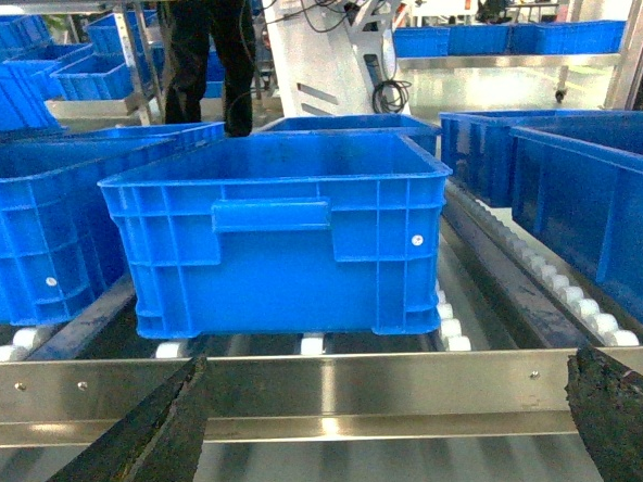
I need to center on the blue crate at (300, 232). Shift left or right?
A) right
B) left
B
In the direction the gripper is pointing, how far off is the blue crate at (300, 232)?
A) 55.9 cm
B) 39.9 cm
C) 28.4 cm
C
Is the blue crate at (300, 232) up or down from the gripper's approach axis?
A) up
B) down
B
